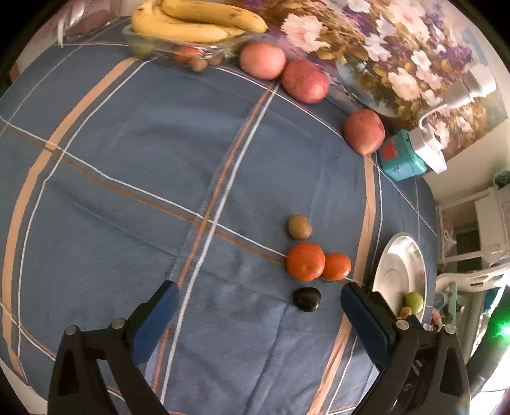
Q1. Viewed upside down, would the dark plum look higher in the photo than the kiwi?
A1. yes

Q2. Trimming the picture strip by strip from its bottom, does the kiwi survive longer than the dark plum?
A2. yes

